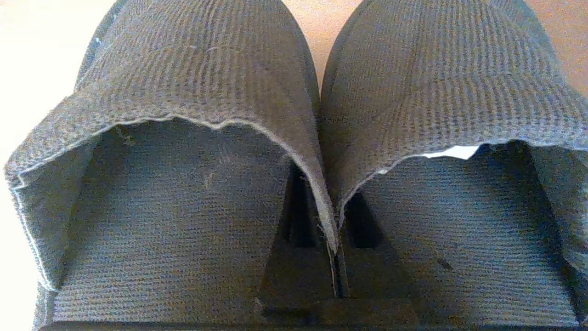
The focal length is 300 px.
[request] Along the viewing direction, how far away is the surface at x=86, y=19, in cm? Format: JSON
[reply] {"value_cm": 23.1}
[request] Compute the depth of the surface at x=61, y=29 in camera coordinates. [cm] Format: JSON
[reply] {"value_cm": 22.7}
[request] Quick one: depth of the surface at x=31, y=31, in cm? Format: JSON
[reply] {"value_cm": 22.7}
